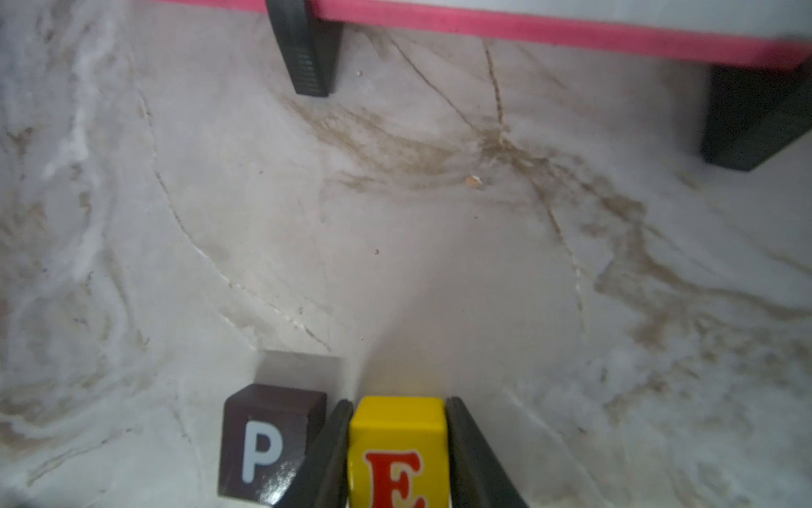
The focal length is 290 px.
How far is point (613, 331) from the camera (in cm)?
9.3
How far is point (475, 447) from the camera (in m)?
0.072
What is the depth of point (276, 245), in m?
0.110
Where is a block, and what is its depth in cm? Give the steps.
Location: (399, 429)
Edge pixels: (348, 452), (448, 452)
Span in pixels = 448 - 348 = 100 px
Physical span ≈ 2.7 cm
Distance from the camera = focal length * physical span / span in pixels = 290 * 2.7 / 100 = 7.8 cm
